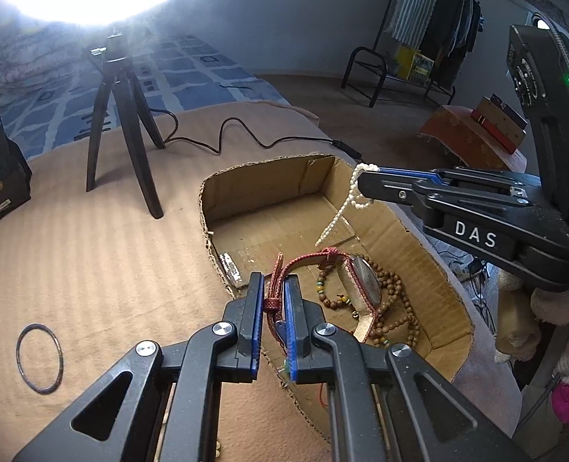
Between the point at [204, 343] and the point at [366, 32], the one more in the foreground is the point at [204, 343].
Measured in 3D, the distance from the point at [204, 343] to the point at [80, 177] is 33.4 centimeters.
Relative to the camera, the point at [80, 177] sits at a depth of 25.1 centimeters.
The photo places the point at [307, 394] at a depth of 16.9 centimeters.
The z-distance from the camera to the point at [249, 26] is 113.2 centimeters.
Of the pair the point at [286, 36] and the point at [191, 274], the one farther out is the point at [286, 36].
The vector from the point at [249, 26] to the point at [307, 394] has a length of 171.8 centimeters.
